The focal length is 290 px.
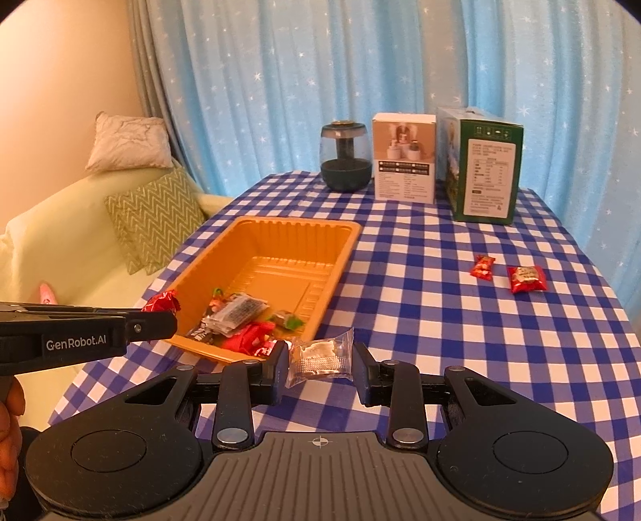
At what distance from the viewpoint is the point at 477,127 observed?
41.7 centimetres

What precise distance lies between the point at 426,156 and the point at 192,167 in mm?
1263

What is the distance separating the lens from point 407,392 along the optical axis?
7.6 centimetres

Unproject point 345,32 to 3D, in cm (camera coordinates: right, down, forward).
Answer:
(7.6, -73.4, 67.3)

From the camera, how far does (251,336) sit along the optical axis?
1.097ft

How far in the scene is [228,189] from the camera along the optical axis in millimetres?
1375

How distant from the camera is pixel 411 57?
0.689 meters

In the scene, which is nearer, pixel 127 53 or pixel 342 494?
pixel 342 494

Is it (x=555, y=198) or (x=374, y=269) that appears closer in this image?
(x=374, y=269)

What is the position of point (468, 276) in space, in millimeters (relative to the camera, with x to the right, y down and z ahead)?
(220, -2, 408)

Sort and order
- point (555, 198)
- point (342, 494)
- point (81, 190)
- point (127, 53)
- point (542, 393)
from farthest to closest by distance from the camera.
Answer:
point (127, 53) > point (81, 190) > point (555, 198) > point (542, 393) > point (342, 494)

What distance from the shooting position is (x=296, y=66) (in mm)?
833

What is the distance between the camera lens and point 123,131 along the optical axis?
3.582 feet

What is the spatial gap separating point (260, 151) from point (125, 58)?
3.631 ft

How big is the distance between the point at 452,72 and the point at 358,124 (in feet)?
0.964

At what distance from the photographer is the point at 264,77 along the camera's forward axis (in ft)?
2.954

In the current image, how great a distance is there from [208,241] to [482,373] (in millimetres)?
524
